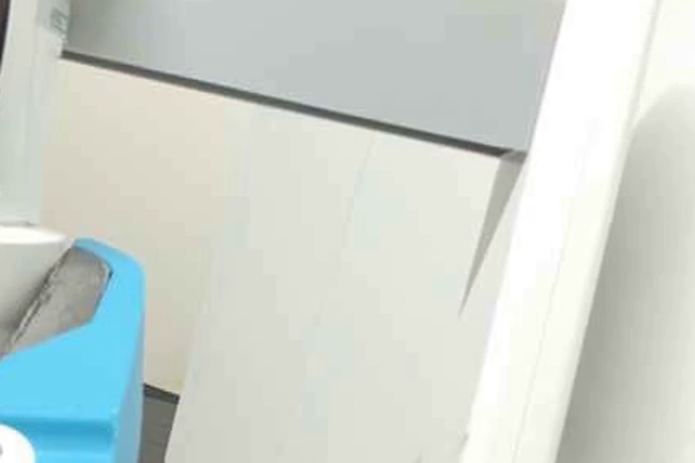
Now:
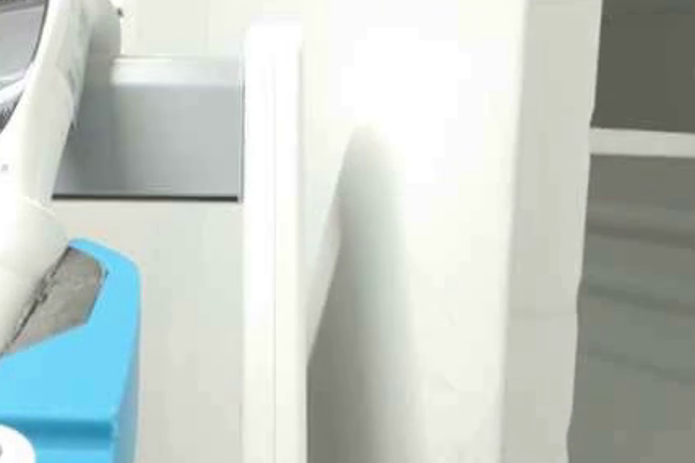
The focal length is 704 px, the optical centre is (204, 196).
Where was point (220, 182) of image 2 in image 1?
[488, 129]
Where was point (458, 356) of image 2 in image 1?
out of view
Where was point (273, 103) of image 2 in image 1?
[603, 36]
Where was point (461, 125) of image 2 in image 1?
out of view
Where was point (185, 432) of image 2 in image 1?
[291, 381]
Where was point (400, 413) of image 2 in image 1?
out of view
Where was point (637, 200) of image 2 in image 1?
out of view
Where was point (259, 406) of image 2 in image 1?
[494, 433]
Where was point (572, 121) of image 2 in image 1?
out of view
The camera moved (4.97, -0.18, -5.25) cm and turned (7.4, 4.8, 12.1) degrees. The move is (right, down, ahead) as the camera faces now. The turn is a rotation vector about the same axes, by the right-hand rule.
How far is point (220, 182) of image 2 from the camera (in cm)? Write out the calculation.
Same point in image 1: (488, 129)
Lens distortion: small
With the camera's turn undone = (488, 129) rotated by (-7.4, -4.8, -12.1) degrees = (410, 170)
Parallax in x = 410 - 220 = 190 px
Pixels from centre = 410 - 204 = 206 px
Depth = (focal length * move right - pixels from centre * move ahead) / parallax = (704 * 4.97 - 206 * (-5.25)) / 190 = (3498.88 - (-1081.5)) / 190 = 4580.38 / 190 = 24.1 cm
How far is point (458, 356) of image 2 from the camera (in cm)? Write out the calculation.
Same point in image 1: out of view, so can't triangulate
Depth ~ 22.5 cm
